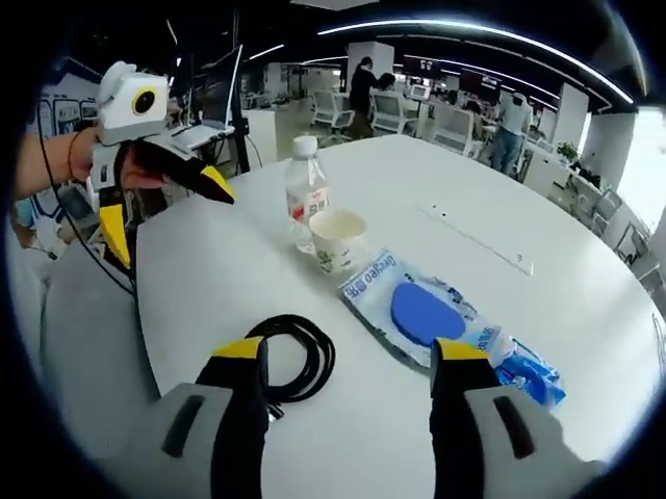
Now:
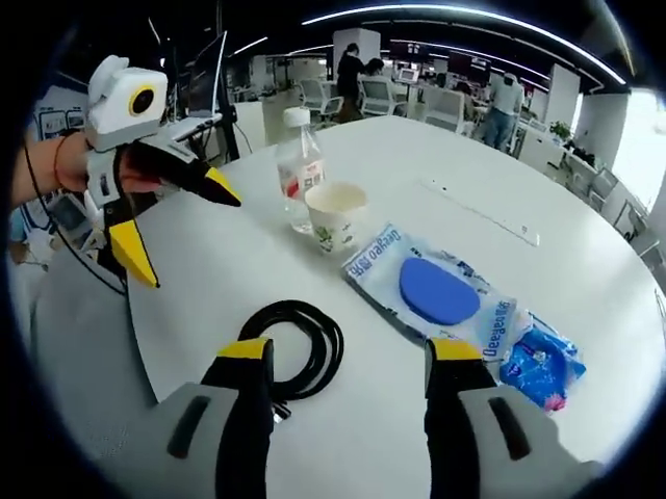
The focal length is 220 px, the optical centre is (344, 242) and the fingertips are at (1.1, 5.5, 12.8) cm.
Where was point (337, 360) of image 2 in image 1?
[329, 370]
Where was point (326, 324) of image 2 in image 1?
[320, 339]
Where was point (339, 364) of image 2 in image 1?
[330, 373]
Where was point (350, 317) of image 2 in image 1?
[342, 335]
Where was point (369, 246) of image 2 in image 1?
[366, 270]
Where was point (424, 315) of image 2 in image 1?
[410, 337]
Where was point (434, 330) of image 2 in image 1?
[418, 351]
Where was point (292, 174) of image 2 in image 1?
[299, 200]
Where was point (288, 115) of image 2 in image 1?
[297, 145]
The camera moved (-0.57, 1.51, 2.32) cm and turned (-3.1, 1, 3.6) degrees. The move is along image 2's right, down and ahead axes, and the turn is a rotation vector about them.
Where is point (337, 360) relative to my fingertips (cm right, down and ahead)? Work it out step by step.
In image 1: (329, 370)
Lens distortion: too large to triangulate
Estimated depth: about 18.3 cm
Right of the camera: about -0.6 cm
Down from the camera: about 11.1 cm
Offset = (right, down, depth) - fingertips = (-0.6, 11.1, 18.3) - (1.1, 5.5, 12.8) = (-1.7, 5.6, 5.5) cm
Would closing now pinch that exact spot? no
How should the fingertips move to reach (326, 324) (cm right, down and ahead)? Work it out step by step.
In image 1: (320, 339)
Lens distortion: small
Corrected for the turn = (320, 339) rotated by (3.1, -1, -3.6) degrees = (322, 327)
Parallax in x = 322 - 326 = -4 px, too small to triangulate
Estimated depth: about 21.2 cm
Right of the camera: about -1.9 cm
Down from the camera: about 8.4 cm
Offset = (right, down, depth) - fingertips = (-1.9, 8.4, 21.2) - (1.1, 5.5, 12.8) = (-3.0, 2.9, 8.4) cm
Would closing now pinch that exact spot? no
